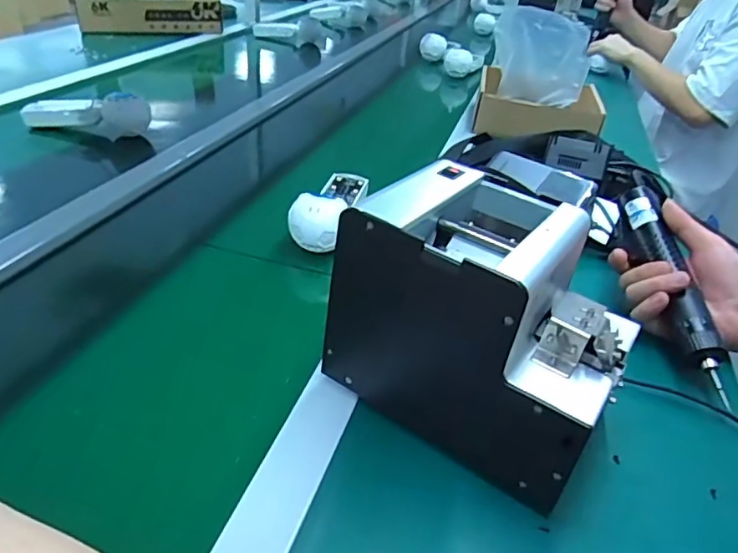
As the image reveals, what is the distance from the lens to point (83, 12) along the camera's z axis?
1.315 metres

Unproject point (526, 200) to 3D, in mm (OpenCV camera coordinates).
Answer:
(112, -54, 403)

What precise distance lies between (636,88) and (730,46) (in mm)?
267

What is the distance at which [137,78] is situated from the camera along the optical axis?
1.374 meters

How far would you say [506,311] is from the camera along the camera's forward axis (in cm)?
30.8

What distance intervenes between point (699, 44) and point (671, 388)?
116.3cm

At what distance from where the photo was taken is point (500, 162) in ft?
2.240

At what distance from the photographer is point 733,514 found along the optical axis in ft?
1.230

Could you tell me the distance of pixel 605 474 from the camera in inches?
15.22

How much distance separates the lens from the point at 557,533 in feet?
1.130

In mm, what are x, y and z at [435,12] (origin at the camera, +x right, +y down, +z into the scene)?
(303, -1198, 2574)

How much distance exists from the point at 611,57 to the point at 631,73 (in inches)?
2.83

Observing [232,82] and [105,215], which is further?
[232,82]

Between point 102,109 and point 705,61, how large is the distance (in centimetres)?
119.7

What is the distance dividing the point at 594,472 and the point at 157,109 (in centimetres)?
139.1

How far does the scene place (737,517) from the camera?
37.3cm

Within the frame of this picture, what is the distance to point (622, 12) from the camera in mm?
1486

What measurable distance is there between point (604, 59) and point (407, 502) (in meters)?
1.358

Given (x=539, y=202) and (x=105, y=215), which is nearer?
(x=539, y=202)

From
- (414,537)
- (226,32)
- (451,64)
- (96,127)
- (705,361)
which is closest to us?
(414,537)

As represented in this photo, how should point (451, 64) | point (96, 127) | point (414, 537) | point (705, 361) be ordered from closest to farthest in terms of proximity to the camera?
point (414, 537), point (705, 361), point (96, 127), point (451, 64)

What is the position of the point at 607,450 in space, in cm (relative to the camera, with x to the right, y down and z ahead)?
(16.9, 12.4, 40.2)
